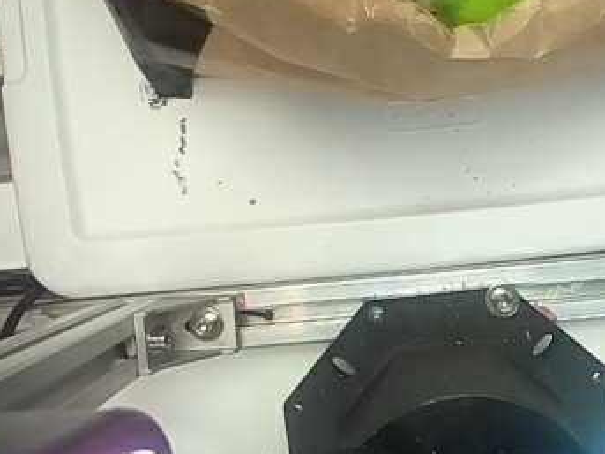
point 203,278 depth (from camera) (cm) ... 30
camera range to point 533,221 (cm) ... 27
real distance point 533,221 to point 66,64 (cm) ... 25
